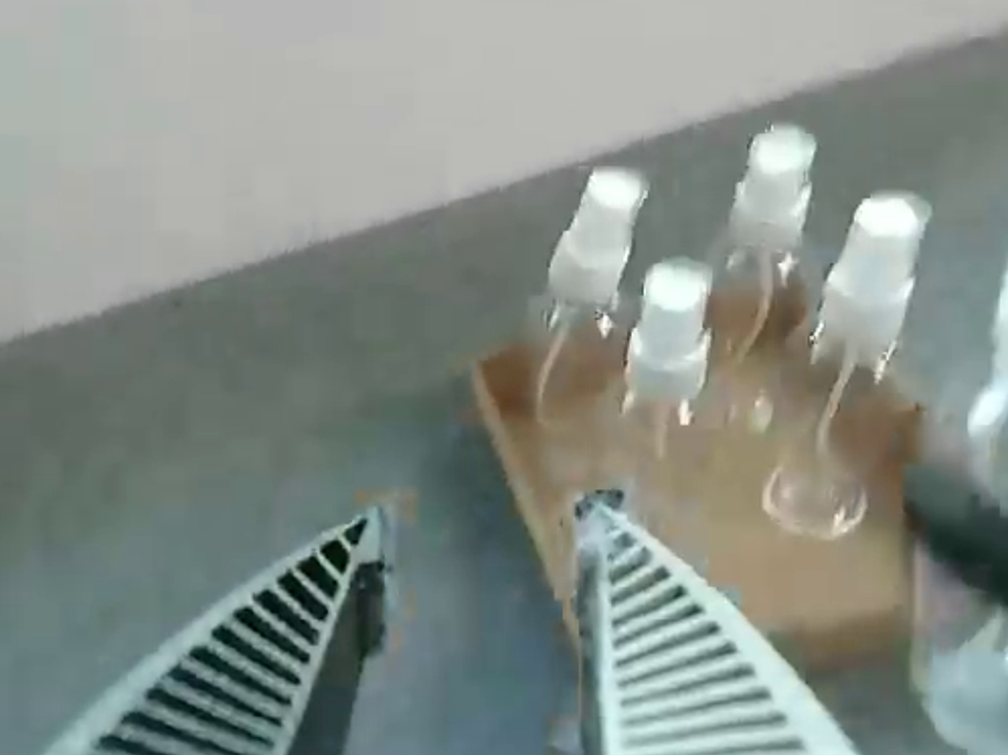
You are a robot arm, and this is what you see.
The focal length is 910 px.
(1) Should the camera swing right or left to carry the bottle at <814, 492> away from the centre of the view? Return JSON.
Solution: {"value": "left"}
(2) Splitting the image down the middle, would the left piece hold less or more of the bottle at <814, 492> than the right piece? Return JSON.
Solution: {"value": "less"}
